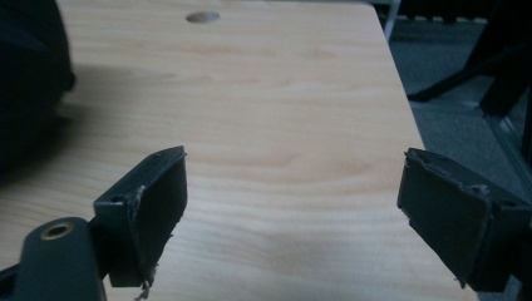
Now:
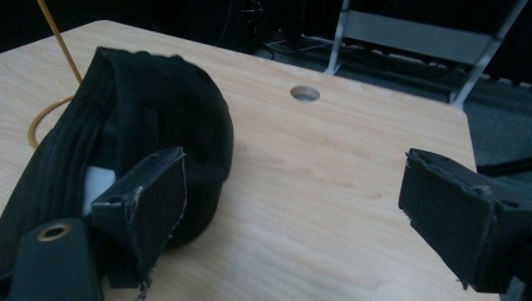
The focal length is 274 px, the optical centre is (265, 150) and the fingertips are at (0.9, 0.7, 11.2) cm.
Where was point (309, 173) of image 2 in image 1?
[207, 79]
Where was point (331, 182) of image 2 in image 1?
[233, 81]
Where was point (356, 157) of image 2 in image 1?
[262, 56]
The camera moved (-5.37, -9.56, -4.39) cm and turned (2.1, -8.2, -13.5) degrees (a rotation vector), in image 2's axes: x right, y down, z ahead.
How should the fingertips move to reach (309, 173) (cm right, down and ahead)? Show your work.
Match in image 1: (207, 79)
Lens distortion: small
Corrected for the turn = (207, 79) rotated by (-2.1, 8.2, 13.5) degrees = (263, 84)
Shift in y = 84 − 173 = -89 px
Pixels from centre = 84 − 150 = -66 px
Depth = (focal length × move down − pixels from centre × move ahead) / shift = (274 × (-9.56) − (-66) × (-4.39)) / (-89) = (-2619.44 − 289.74) / (-89) = -2909.18 / (-89) = 32.7 cm
Right of the camera = (x − centre x) × depth / focal length = (309 − 265) × 32.7 / 274 = 5.3 cm
Down from the camera = (y − centre y) × depth / focal length = (173 − 150) × 32.7 / 274 = 2.7 cm
From the fingertips = (right, down, depth) − fingertips = (5.3, 2.7, 32.7) − (0.9, 0.7, 11.2) = (4.4, 2.0, 21.5) cm
Between the fingers? no
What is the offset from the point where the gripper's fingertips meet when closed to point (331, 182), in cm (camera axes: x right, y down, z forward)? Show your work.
Match in image 1: (233, 81)
Lens distortion: small
Corrected for the turn = (233, 81) rotated by (-2.1, 8.2, 13.5) degrees = (288, 91)
Shift in y = 91 − 182 = -91 px
Pixels from centre = 91 − 150 = -59 px
Depth = (focal length × move down − pixels from centre × move ahead) / shift = (274 × (-9.56) − (-59) × (-4.39)) / (-91) = (-2619.44 − 259.01) / (-91) = -2878.45 / (-91) = 31.6 cm
Right of the camera = (x − centre x) × depth / focal length = (331 − 265) × 31.6 / 274 = 7.6 cm
Down from the camera = (y − centre y) × depth / focal length = (182 − 150) × 31.6 / 274 = 3.7 cm
From the fingertips = (right, down, depth) − fingertips = (7.6, 3.7, 31.6) − (0.9, 0.7, 11.2) = (6.7, 3.0, 20.4) cm
Between the fingers? no
